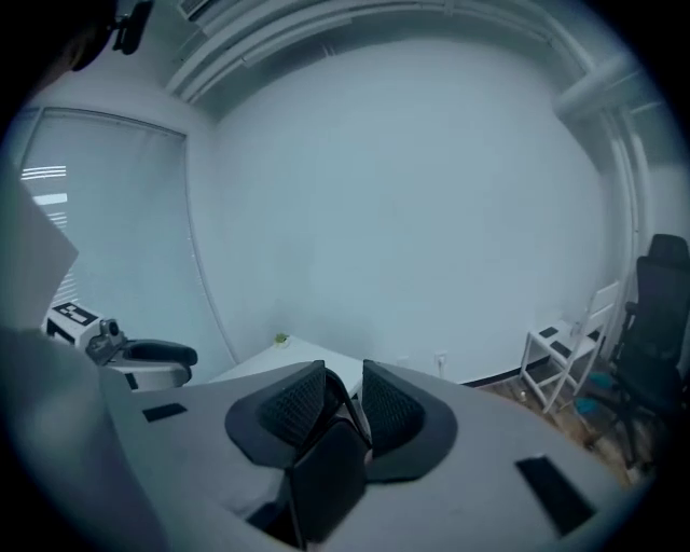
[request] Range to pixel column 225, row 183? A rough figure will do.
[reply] ~103 cm
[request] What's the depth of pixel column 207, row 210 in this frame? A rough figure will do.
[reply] ~99 cm
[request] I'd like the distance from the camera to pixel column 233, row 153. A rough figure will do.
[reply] ~95 cm
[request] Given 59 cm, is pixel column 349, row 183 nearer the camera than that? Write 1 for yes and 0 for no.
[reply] 0
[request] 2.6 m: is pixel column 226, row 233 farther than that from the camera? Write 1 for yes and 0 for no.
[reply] 0
